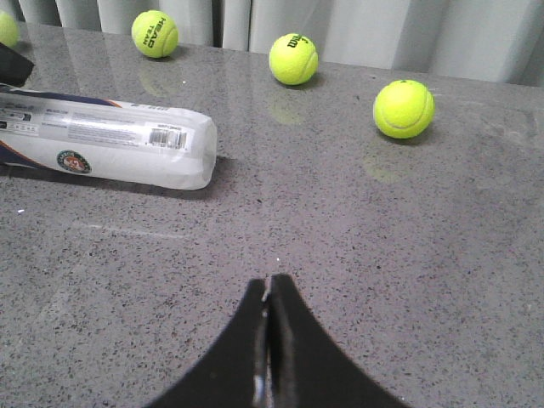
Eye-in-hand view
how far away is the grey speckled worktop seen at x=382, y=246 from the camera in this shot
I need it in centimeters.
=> 36.1 cm
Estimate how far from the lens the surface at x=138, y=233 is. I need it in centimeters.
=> 35.8 cm
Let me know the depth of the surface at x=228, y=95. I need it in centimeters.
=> 56.5 cm
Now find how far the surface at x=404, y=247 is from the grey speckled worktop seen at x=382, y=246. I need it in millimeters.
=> 19 mm
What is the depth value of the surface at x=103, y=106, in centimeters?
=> 38.3 cm
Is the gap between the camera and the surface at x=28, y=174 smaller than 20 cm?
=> nope
